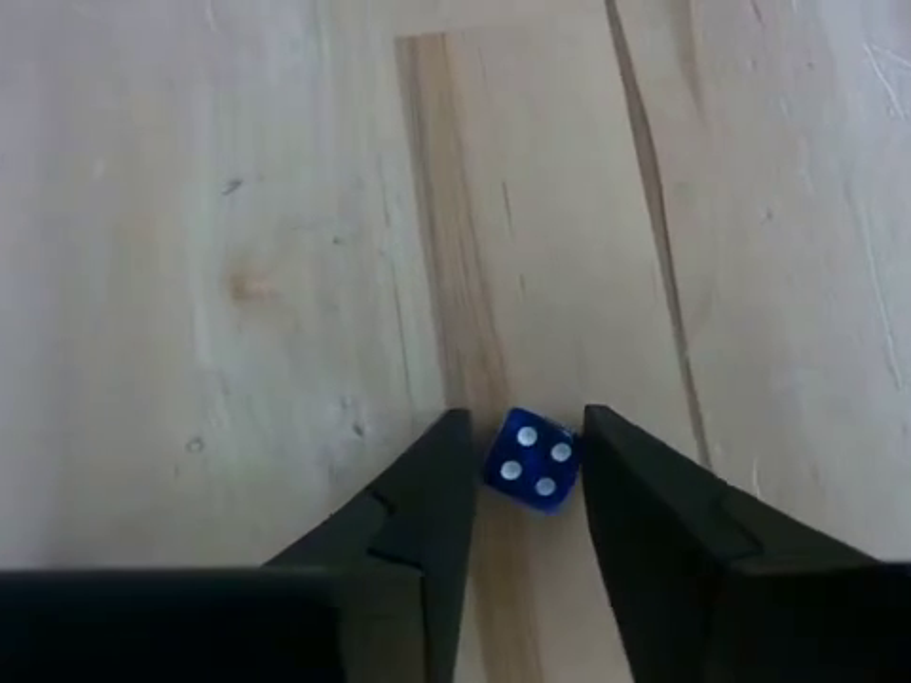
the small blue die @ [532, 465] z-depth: 0.10 m
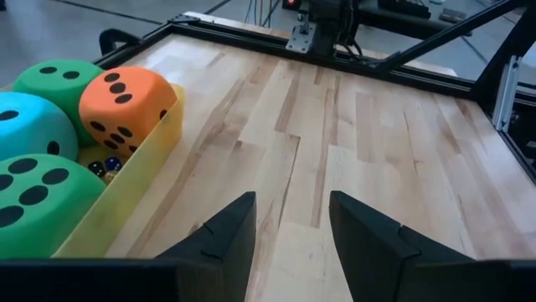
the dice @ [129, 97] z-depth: 0.29 m
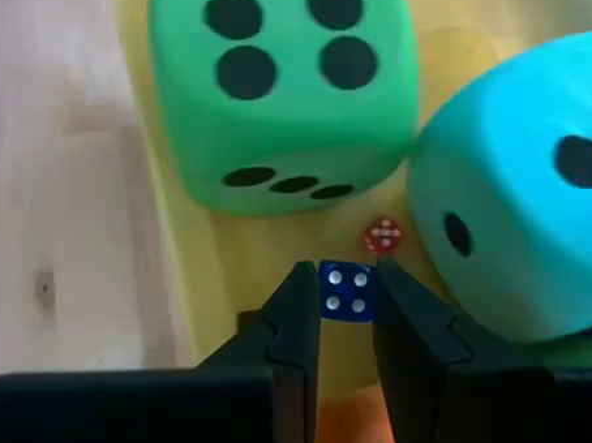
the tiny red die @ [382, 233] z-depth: 0.19 m
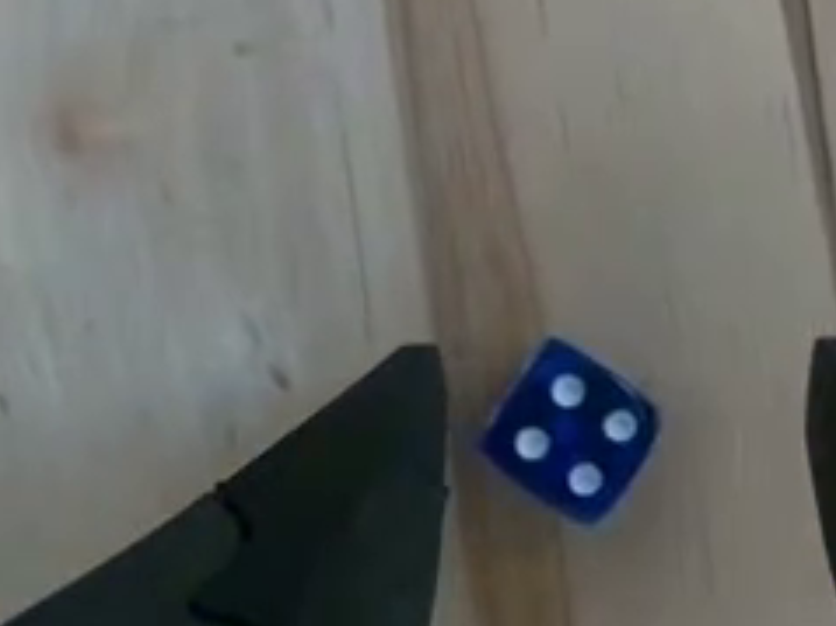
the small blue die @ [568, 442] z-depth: 0.11 m
